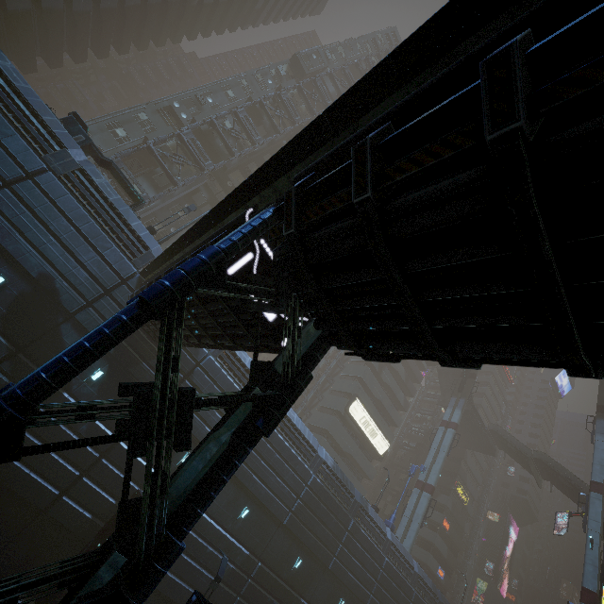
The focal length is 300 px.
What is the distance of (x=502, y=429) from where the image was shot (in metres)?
48.8

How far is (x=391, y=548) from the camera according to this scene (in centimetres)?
2739

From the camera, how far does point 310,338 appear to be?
6230 millimetres

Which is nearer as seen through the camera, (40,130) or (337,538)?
(40,130)

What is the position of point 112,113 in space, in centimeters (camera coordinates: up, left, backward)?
(1821, 1830, -2920)

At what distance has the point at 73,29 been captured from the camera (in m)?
33.7

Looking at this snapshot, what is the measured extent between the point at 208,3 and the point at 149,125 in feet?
85.8

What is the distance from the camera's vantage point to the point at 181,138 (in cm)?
3022

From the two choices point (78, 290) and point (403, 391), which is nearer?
point (78, 290)

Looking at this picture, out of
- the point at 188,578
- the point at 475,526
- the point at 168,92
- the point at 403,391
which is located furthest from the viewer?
the point at 168,92

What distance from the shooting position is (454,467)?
54.1m

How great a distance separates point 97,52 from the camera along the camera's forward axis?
38.3m

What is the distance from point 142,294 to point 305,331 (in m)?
3.51

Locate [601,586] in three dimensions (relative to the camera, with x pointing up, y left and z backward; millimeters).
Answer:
(-22259, -23440, -23625)

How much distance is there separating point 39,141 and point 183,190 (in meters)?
17.0

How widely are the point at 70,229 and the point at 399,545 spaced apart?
35.9 meters

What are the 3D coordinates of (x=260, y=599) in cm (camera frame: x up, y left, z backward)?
(-1838, 253, -1864)

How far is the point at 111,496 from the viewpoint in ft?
48.2

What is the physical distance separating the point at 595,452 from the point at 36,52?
2913 inches

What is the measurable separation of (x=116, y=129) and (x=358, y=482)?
49.5 m

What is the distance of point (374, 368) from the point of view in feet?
149

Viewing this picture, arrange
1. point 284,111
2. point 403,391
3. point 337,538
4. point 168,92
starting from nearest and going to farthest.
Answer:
point 337,538 < point 284,111 < point 403,391 < point 168,92

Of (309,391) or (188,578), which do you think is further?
(309,391)
